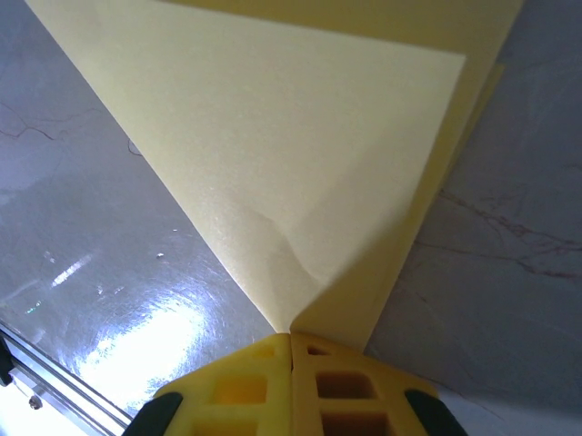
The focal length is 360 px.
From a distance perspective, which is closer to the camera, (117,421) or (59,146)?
(59,146)

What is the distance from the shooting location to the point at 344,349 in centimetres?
8.0

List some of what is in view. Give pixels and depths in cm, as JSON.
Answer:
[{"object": "paper", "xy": [300, 136], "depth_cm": 6.3}]

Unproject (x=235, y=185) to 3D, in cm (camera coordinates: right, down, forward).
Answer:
(-1.1, -0.7, 7.6)

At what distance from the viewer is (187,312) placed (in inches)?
4.40

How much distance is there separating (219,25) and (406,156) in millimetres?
39

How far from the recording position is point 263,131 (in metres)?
0.066

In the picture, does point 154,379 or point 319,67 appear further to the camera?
point 154,379

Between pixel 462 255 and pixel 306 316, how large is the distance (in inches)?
1.50

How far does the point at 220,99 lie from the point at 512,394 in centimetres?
8.0

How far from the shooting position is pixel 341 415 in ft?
0.192

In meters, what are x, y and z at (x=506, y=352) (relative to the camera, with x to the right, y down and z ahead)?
(0.040, 0.024, 0.064)

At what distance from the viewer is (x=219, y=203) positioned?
0.081m

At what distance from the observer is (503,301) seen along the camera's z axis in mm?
60

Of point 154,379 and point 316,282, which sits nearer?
point 316,282

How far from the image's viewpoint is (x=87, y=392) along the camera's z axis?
0.681 ft

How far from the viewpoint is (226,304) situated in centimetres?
10.0
